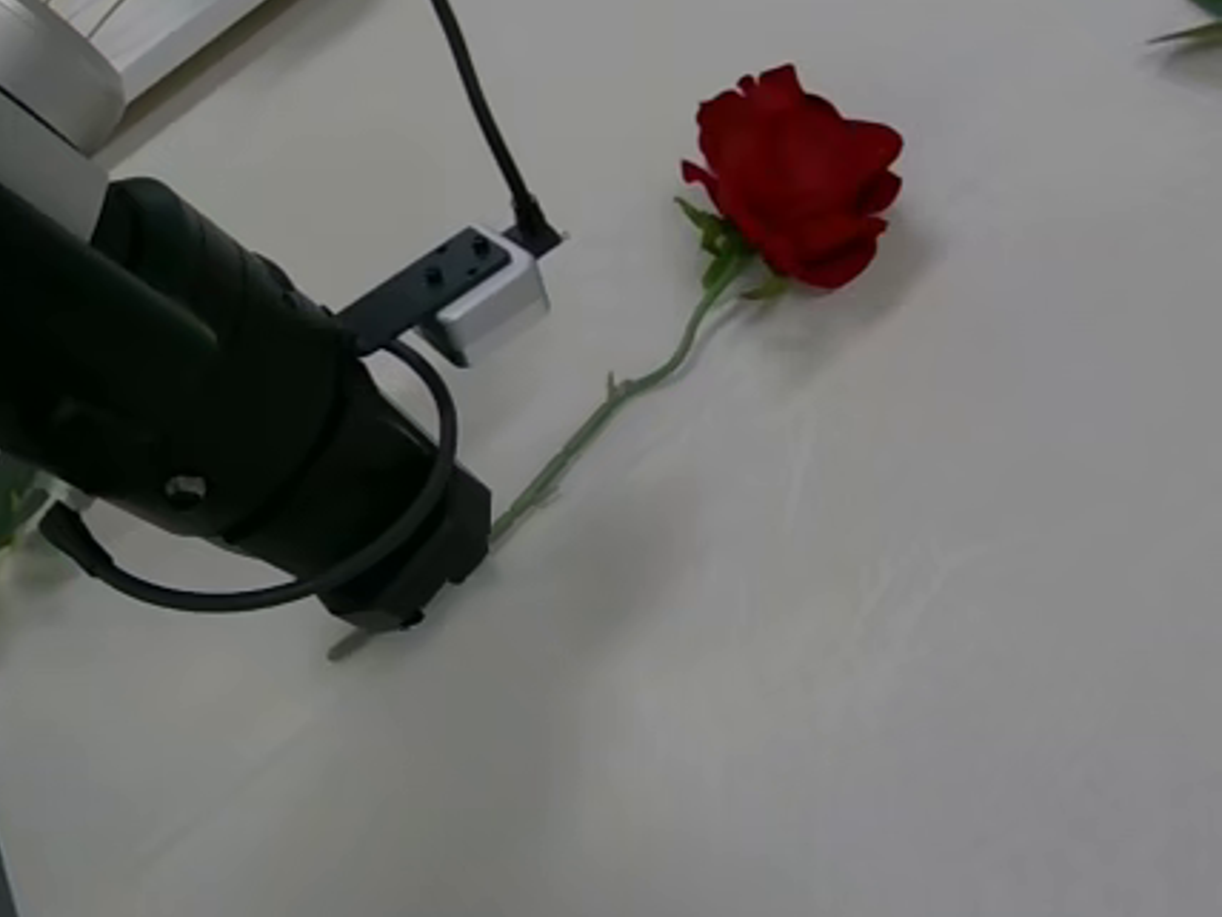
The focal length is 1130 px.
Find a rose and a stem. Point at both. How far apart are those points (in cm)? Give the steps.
Rose: at (809, 192), depth ≈ 43.6 cm
Stem: at (620, 395), depth ≈ 47.8 cm
Gap in the image plane ≈ 10.4 cm
Depth gap = 47.8 − 43.6 = 4.2 cm
Total distance = √(gap in the image plane² + depth gap²) = √(10.4² + 4.2²) = 11.2 cm
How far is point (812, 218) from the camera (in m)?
0.438
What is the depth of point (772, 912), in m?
0.353
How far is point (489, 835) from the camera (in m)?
0.402
